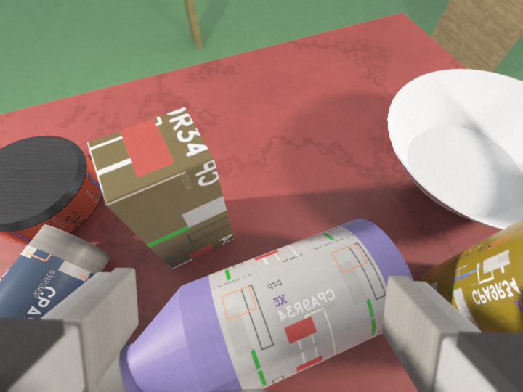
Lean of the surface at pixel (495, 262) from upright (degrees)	0
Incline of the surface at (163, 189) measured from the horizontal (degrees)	90
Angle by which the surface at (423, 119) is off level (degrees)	50
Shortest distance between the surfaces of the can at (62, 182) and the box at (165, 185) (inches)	2.1
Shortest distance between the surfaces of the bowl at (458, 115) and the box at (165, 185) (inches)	5.0
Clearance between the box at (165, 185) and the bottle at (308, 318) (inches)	1.0
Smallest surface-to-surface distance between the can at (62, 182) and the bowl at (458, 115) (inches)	9.1
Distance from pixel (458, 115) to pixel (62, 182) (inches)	13.4
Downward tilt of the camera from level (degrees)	61
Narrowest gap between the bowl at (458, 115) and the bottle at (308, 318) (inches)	2.1
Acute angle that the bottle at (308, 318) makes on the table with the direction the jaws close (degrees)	23
